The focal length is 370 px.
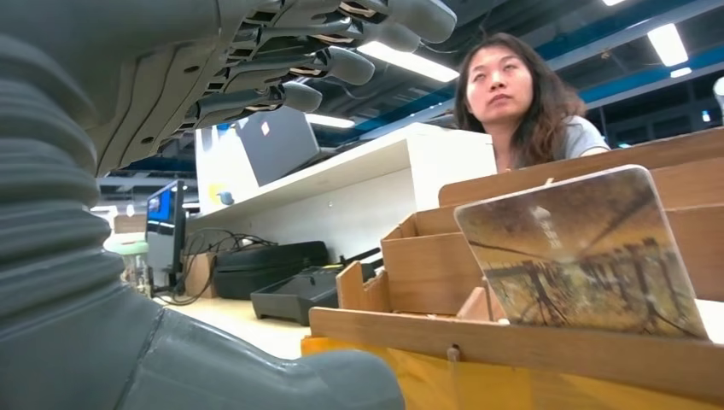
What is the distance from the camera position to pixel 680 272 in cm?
8.8
